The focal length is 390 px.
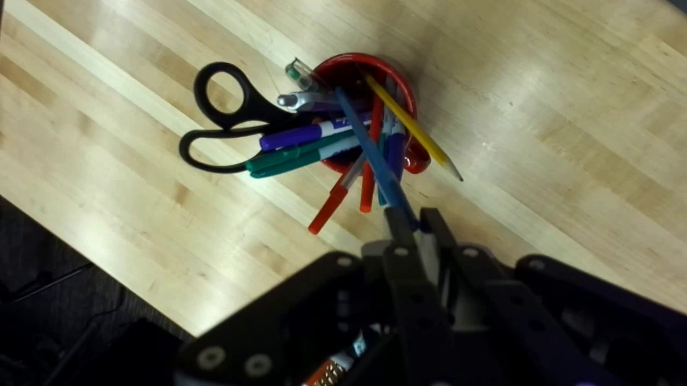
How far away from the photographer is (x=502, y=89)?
329 mm

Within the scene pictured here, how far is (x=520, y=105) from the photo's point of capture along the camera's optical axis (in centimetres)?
33.0

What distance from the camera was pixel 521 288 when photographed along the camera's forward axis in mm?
101

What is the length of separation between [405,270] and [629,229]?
1.062 ft

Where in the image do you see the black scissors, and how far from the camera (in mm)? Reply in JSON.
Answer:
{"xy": [257, 110], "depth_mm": 267}

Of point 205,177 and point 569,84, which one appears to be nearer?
point 569,84

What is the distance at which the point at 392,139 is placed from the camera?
0.920 feet

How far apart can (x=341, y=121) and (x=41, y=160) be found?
0.439 metres

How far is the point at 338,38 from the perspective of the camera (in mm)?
349

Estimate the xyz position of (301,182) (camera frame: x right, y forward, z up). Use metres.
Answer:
(-0.045, 0.413, 0.011)

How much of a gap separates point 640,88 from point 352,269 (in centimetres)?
31.2

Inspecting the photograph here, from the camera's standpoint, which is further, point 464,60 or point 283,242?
point 283,242

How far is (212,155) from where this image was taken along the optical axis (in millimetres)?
430

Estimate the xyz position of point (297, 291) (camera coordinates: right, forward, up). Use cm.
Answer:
(-1.2, 10.4, -2.6)

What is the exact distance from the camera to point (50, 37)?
1.413ft

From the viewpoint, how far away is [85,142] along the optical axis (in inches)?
18.63

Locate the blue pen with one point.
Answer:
[371,144]

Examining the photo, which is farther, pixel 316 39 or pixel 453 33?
pixel 316 39

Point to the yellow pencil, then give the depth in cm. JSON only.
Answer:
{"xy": [410, 125], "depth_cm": 26.8}

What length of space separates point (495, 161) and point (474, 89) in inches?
2.63
